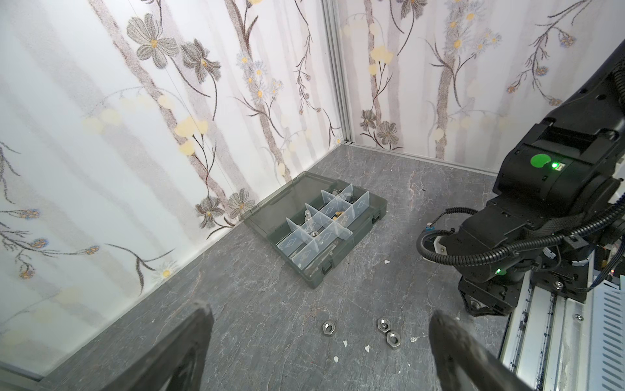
Homework: in the wrist camera image, how far above or below the gripper axis is the silver nut seen at (x=394, y=340)?
A: up by 0.32 metres
B: down by 0.32 metres
B
Which way should I jog the tool to line it up with the silver nut seen at (x=394, y=340), left or right?
A: left
B: right
B
